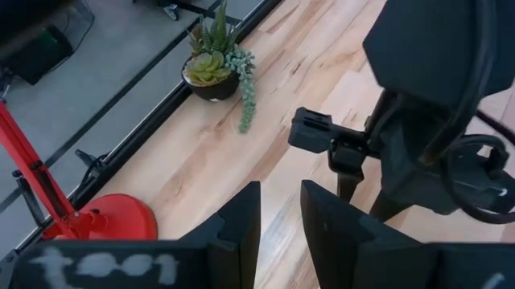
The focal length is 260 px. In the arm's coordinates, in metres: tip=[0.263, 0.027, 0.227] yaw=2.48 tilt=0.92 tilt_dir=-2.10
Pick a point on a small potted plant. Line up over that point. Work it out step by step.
Small potted plant: at (219, 67)
Going straight down, the gripper lands at: (301, 268)
Error right in the picture ≈ -0.104 m
Error up in the picture ≈ 0.287 m
Picture right, in the arm's axes = (cos(yaw), sin(yaw)) = (cos(2.48), sin(2.48)) = (-0.789, 0.614)
Picture up, in the arm's axes = (-sin(yaw), cos(yaw)) = (-0.614, -0.789)
Move = error right × picture right + error up × picture up = -0.104 × (-0.789, 0.614) + 0.287 × (-0.614, -0.789) = (-0.094, -0.290) m
Target = tip + move = (0.263, 0.027) + (-0.094, -0.290) = (0.169, -0.263) m
Length of the move = √((-0.094)² + (-0.290)²) = 0.305 m
Already lined up (within 0.02 m)? 0.305 ≥ 0.02, so no
